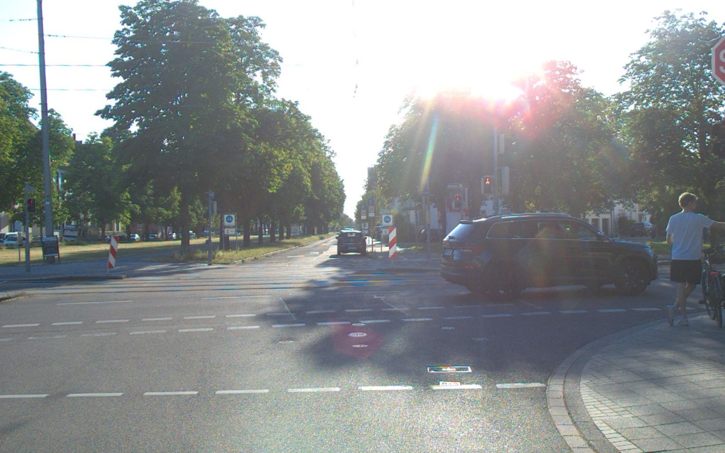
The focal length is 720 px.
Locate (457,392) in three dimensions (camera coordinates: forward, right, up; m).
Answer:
(6.85, 0.91, -1.51)

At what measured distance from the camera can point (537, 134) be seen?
32167 mm

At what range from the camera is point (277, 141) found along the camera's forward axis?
149 ft

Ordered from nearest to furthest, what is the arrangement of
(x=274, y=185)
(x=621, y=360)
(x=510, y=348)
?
(x=621, y=360), (x=510, y=348), (x=274, y=185)

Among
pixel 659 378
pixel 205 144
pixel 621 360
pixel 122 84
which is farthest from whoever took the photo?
pixel 122 84

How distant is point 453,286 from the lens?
14423 millimetres

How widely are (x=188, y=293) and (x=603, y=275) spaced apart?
9.25 m

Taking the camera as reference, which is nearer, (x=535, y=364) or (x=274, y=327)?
(x=535, y=364)

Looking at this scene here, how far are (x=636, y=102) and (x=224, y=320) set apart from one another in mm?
30460

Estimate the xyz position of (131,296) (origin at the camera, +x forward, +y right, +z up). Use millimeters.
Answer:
(16327, -5162, -1488)

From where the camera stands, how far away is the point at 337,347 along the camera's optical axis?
9477 millimetres

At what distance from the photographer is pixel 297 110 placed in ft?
166

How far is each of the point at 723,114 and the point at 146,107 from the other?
98.0 feet

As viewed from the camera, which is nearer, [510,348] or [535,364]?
[535,364]

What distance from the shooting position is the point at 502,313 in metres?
12.3

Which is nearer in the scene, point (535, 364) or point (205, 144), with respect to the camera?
point (535, 364)

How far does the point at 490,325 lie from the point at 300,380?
4452 millimetres

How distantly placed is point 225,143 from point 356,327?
28.0m

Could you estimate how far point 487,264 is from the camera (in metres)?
14.2

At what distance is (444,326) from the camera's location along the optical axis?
1103 cm

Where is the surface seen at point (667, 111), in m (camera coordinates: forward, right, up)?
(35.40, 15.17, 5.46)

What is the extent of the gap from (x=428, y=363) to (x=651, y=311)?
580 centimetres

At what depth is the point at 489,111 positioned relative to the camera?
113ft
